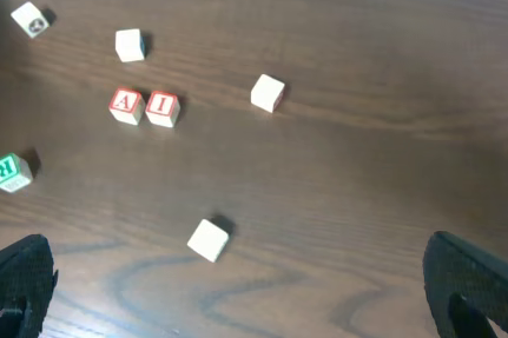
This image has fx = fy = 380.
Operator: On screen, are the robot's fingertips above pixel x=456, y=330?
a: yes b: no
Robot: a
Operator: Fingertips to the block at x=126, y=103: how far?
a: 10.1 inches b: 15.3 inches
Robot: b
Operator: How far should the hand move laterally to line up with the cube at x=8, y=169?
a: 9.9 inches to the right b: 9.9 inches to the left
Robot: b
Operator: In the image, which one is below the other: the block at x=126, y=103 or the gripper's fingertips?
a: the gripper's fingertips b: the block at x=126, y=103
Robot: a
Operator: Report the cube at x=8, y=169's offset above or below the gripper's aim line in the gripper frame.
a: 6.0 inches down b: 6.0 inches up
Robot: a
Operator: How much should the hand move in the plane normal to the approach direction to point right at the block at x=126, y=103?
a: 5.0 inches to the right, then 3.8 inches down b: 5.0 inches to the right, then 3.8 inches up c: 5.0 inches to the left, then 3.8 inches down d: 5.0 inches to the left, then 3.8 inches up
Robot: c
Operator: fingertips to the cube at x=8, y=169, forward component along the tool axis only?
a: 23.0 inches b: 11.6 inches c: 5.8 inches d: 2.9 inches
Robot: b
